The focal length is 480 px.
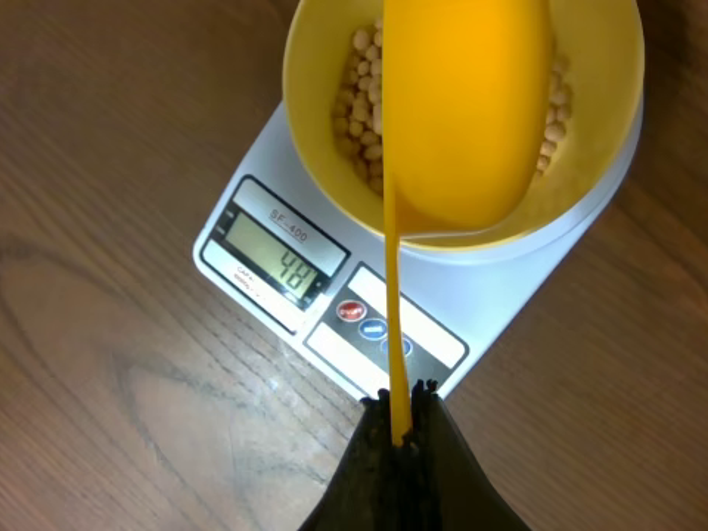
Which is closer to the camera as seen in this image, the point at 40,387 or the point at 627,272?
the point at 627,272

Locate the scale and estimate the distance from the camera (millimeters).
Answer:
[515,295], 215 millimeters

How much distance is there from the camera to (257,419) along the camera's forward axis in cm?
27.9

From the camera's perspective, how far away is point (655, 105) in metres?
0.213

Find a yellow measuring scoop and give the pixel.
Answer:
(462, 102)

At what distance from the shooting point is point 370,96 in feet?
0.627

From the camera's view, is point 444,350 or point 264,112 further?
point 264,112

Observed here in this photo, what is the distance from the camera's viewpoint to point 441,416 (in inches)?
3.20

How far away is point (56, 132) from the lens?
29.5cm

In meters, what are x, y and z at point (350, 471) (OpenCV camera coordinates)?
(0.000, 0.029, 0.068)

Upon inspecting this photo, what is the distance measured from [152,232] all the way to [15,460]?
0.594 feet

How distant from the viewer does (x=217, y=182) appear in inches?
10.71

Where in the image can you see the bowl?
(310, 74)

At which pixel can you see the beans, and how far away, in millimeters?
(363, 102), 193 millimeters

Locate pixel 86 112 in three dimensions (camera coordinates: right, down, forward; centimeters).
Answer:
(-15.5, -8.9, 28.9)

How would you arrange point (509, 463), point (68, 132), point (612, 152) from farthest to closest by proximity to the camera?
point (68, 132), point (509, 463), point (612, 152)

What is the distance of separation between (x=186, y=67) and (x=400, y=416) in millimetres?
254

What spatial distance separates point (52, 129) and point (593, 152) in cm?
29.7

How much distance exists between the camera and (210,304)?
0.280 m

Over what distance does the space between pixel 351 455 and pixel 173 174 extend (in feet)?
0.797

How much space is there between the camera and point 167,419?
293 mm
